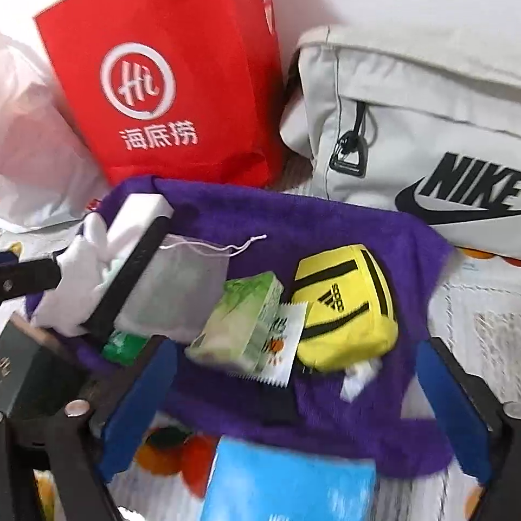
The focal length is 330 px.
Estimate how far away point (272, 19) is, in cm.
29.3
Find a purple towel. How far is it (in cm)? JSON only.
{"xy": [390, 231], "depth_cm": 27.8}
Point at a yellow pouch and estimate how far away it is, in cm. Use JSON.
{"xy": [351, 324], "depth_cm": 20.9}
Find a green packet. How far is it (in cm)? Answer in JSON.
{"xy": [233, 339], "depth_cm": 21.8}
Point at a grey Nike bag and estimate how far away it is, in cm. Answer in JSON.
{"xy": [444, 128], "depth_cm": 23.1}
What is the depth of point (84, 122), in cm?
30.8
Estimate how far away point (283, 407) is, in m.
0.213
